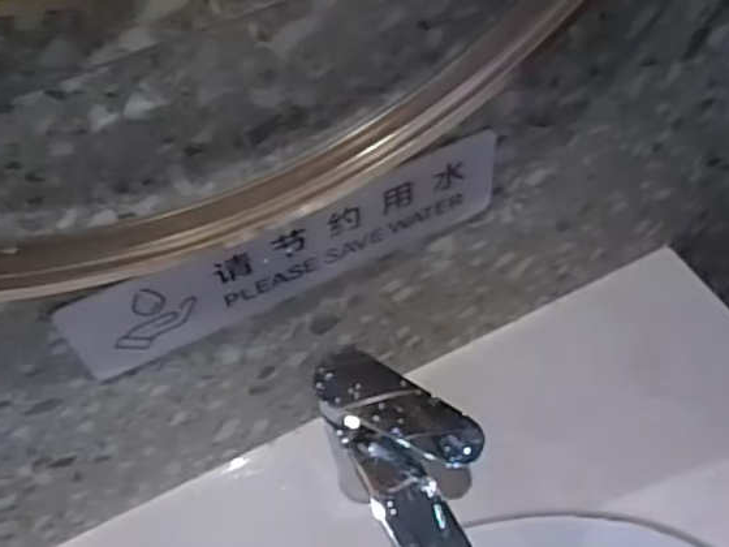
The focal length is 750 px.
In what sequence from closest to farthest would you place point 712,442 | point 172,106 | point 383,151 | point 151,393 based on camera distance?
point 172,106 → point 383,151 → point 151,393 → point 712,442

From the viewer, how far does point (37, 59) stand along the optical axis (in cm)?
32.0

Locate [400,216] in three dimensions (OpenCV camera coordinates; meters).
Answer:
(0.024, -0.038, 0.510)

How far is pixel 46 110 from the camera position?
337mm

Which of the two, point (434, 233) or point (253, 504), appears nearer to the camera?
point (434, 233)

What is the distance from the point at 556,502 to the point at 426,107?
35.7cm

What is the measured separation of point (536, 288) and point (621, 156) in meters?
0.15

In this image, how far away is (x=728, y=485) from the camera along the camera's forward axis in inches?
23.63

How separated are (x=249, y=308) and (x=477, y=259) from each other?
19.5 cm

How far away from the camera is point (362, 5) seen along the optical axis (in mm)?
373

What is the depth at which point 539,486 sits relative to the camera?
0.62 meters

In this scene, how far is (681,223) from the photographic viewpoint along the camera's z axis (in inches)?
28.55

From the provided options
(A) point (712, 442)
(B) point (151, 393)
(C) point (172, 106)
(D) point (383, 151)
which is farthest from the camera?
(A) point (712, 442)

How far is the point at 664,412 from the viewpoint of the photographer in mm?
633

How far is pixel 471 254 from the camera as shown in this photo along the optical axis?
59.3cm

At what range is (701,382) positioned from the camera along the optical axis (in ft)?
2.10

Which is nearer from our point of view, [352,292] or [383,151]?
[383,151]

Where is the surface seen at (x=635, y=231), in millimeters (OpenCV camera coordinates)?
(252, -39, 696)

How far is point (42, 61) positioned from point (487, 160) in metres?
0.29

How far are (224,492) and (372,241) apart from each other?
270 millimetres

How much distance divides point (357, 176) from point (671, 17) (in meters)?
0.24

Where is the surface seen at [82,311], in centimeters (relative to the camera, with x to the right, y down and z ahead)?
(-16.4, 2.2, 44.0)
